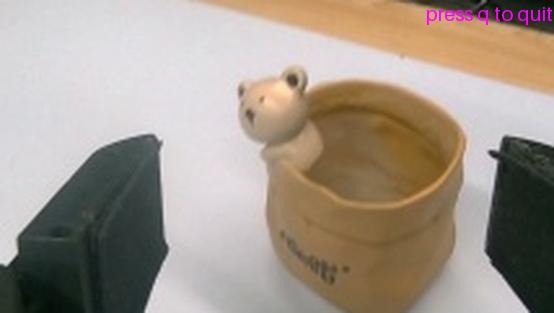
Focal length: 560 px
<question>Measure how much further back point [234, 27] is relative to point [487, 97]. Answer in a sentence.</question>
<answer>The extra depth of point [234, 27] over point [487, 97] is 96 mm.</answer>
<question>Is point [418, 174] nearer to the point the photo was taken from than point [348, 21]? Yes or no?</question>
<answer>yes</answer>
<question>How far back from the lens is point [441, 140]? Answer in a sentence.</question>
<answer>The camera is separated from point [441, 140] by 227 mm.</answer>
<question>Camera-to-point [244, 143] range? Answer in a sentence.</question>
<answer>The depth of point [244, 143] is 342 mm.</answer>
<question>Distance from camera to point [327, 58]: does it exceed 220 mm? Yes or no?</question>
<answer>yes</answer>
